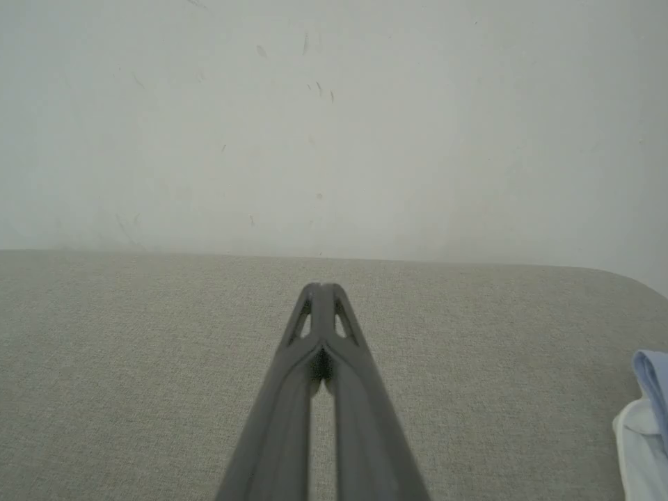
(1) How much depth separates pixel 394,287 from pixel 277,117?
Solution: 12.6 cm
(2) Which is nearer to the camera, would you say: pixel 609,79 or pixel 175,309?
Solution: pixel 175,309
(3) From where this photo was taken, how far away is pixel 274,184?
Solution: 57.9 cm
